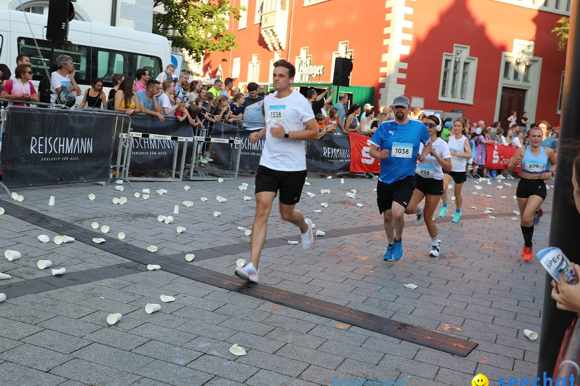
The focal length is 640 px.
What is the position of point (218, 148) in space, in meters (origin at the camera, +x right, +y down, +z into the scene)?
(-1.55, -0.96, 13.68)

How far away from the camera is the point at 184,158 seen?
12.4m

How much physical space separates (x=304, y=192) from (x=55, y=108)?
5237 millimetres

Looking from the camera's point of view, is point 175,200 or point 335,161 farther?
point 335,161

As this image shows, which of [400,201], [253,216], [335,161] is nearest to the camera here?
[400,201]

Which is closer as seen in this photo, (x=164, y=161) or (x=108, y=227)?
(x=108, y=227)

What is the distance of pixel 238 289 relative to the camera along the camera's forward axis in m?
5.65

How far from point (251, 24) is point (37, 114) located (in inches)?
1426

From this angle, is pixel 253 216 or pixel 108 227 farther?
pixel 253 216

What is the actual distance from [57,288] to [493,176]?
64.6 ft

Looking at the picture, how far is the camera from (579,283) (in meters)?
1.88

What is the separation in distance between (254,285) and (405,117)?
2.94 m

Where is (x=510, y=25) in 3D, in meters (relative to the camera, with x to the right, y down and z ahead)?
(10.70, -8.17, 30.80)

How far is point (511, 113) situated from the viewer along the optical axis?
1265 inches

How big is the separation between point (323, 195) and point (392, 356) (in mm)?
8594

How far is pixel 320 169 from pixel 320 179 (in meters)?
0.46

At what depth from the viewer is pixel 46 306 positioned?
15.5 feet

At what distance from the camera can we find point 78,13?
19.4 m

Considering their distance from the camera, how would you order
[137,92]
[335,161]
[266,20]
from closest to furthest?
[137,92] < [335,161] < [266,20]

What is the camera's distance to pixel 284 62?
6.04 metres

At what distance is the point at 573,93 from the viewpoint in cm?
310

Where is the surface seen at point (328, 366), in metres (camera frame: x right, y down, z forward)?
(0.24, 1.11, 4.08)

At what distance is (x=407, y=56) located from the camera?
2839 centimetres
